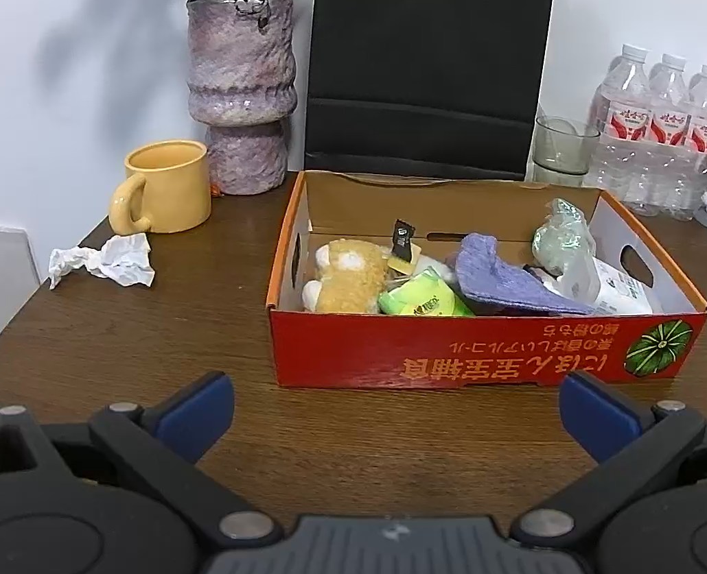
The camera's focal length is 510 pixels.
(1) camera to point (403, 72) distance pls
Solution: Around 51.7 cm.
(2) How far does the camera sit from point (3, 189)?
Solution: Around 79.2 cm.
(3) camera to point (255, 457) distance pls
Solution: Around 31.3 cm.
